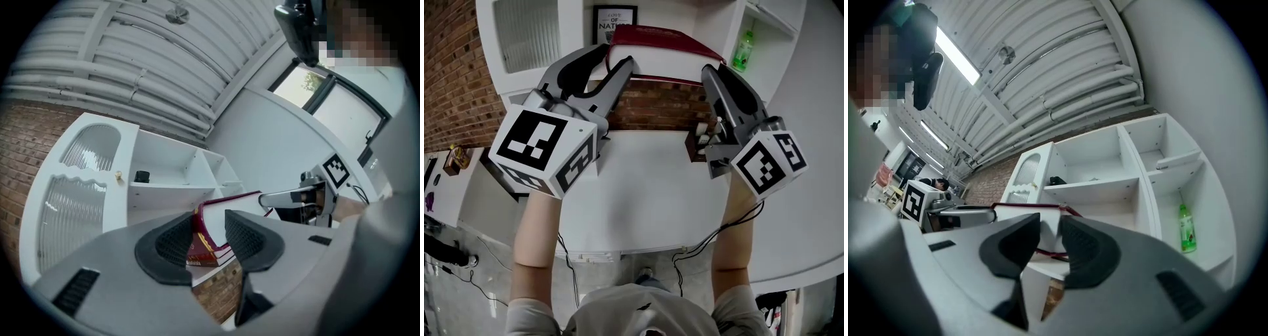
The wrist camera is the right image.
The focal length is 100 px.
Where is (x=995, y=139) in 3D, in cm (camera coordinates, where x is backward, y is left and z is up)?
(-151.3, 98.0, 48.2)

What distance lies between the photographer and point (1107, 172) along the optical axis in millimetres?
579

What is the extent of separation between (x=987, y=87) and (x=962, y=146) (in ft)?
6.478

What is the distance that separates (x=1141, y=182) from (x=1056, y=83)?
1423mm

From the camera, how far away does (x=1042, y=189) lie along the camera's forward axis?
0.451 meters

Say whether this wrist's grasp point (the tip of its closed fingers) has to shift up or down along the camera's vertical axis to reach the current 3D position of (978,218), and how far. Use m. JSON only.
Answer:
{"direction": "down", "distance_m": 0.032}

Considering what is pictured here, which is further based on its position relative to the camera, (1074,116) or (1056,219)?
(1074,116)

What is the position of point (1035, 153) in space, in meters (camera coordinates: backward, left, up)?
(-0.660, 0.120, 0.094)

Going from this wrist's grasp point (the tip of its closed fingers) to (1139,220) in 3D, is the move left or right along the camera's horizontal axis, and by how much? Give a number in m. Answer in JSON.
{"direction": "right", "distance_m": 0.324}

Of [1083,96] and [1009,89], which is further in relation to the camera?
[1009,89]

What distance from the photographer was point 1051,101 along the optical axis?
94.0 cm

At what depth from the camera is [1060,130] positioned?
1295 mm

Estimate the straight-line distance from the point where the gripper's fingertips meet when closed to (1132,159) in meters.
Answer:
0.376

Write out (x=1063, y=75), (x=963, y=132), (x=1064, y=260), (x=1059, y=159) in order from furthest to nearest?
(x=963, y=132), (x=1063, y=75), (x=1059, y=159), (x=1064, y=260)

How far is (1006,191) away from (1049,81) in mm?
1398

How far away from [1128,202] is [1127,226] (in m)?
0.119

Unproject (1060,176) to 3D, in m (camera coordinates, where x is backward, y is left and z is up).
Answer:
(-0.627, -0.045, -0.053)

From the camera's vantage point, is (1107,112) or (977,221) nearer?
(977,221)

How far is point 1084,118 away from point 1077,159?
2.245 ft

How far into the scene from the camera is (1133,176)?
0.277 meters

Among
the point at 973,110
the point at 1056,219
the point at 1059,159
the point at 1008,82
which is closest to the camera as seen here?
the point at 1056,219

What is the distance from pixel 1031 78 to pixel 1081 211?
1.609 m

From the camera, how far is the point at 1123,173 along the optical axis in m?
0.518

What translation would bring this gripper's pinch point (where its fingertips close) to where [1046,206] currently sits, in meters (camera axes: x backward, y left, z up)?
(-0.007, 0.001, 0.006)

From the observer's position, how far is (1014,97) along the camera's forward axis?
50.78 inches

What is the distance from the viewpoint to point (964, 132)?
6.439ft

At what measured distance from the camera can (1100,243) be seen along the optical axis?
0.052 m
